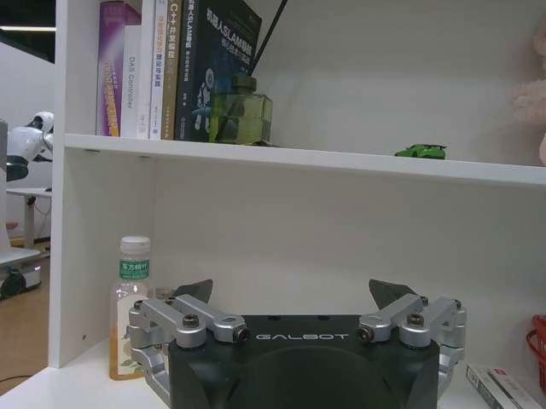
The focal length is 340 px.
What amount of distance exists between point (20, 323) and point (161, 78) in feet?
7.580

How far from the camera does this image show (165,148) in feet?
1.403

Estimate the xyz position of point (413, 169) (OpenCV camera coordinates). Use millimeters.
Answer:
(156, -44, 373)

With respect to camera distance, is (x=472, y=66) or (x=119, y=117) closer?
(x=119, y=117)

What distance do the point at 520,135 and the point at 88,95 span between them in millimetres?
689

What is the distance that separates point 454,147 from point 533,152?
0.122m

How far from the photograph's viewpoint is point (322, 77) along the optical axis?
2.002 feet

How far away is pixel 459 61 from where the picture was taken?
1.852 feet

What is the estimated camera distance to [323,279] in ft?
2.103

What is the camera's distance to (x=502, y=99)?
1.825 ft

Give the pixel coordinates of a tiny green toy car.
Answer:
[420,152]

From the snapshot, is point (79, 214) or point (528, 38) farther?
point (528, 38)

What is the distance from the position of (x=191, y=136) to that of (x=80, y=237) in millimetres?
228

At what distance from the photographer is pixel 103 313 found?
22.49 inches

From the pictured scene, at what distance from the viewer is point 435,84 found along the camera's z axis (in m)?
0.575

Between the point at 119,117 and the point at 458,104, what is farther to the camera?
the point at 458,104

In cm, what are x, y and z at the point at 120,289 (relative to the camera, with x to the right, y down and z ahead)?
(-21.5, 11.4, 47.1)

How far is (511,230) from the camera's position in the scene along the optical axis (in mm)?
571
